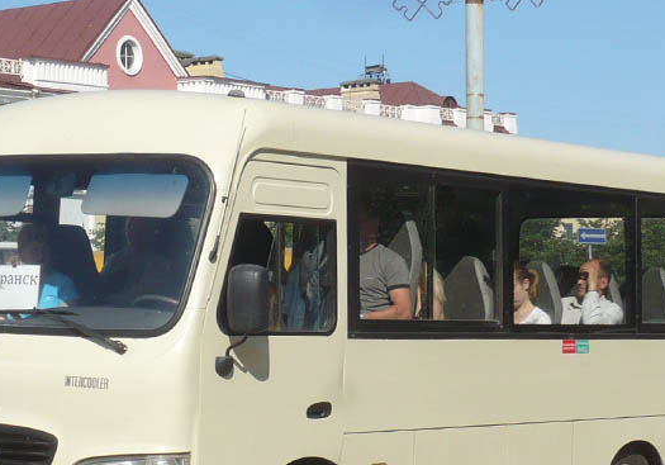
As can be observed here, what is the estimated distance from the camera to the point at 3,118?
28.8 ft

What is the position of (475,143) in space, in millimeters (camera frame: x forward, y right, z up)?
(9896, 880, 545)

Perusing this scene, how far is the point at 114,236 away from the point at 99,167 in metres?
0.39

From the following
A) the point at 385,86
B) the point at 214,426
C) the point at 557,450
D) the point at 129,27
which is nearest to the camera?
the point at 214,426

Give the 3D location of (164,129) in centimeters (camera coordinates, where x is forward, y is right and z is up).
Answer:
(810, -86, 52)

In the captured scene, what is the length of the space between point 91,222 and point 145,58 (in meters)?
50.0

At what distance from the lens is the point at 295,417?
8.22m

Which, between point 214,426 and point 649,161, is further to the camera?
point 649,161

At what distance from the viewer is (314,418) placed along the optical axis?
8342 mm

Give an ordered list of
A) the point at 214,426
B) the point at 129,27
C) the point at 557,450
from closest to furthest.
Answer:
the point at 214,426
the point at 557,450
the point at 129,27

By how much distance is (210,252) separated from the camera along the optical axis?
7768mm

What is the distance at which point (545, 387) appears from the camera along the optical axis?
10.2 m

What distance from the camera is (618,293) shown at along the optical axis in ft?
36.4

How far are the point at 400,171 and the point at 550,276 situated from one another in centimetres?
173

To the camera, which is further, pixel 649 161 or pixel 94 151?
pixel 649 161

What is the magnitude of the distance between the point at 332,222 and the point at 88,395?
1763mm

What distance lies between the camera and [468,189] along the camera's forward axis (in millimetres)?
9719

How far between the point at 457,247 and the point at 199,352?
2.47m

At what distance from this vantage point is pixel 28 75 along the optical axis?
51235 millimetres

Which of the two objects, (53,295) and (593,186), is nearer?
(53,295)

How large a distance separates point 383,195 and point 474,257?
1.01 m

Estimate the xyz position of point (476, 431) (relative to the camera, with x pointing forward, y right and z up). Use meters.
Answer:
(9.59, 0.87, -1.20)

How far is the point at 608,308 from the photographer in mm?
10959
